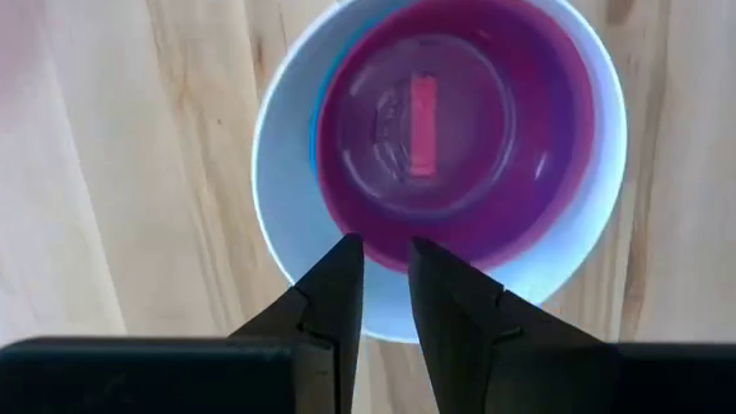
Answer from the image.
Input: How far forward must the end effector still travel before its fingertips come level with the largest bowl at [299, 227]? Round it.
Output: Depth-wise, along the approach, the largest bowl lies in front of the fingers by 6cm.
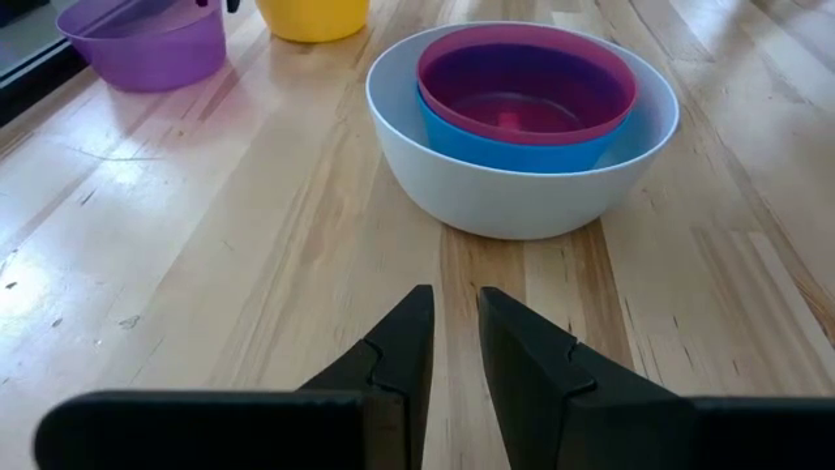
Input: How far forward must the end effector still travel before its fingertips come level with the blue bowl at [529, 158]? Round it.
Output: Depth-wise, along the approach, the blue bowl at [529, 158] lies in front of the fingers by 10cm.
